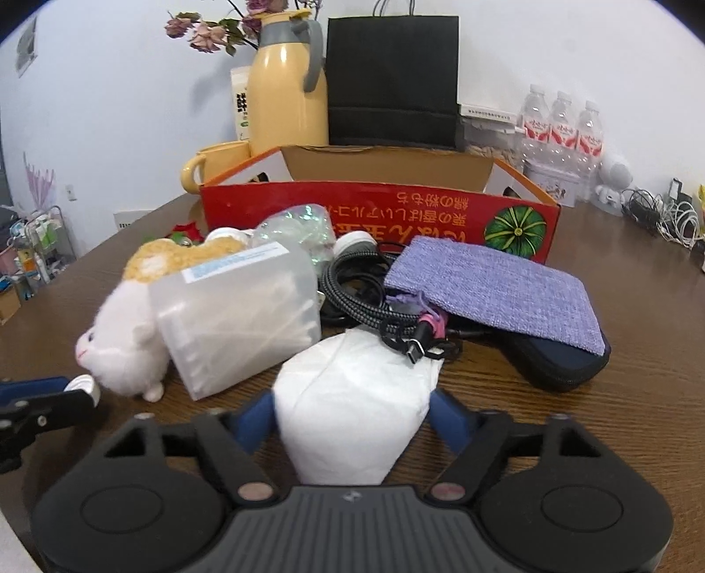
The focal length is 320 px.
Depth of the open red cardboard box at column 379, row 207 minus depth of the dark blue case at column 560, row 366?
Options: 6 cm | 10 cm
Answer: 10 cm
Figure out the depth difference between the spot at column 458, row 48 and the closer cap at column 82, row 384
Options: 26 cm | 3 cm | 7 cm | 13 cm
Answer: 26 cm
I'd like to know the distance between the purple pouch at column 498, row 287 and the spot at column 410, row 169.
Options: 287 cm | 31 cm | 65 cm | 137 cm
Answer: 31 cm
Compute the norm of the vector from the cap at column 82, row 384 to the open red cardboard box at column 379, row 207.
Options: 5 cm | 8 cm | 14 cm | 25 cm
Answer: 25 cm
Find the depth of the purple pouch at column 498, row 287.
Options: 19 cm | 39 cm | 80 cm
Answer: 19 cm
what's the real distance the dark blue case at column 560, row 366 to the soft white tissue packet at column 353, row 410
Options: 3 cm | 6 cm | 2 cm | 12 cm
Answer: 12 cm
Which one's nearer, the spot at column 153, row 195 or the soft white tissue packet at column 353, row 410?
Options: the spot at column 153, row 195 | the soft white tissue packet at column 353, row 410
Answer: the soft white tissue packet at column 353, row 410
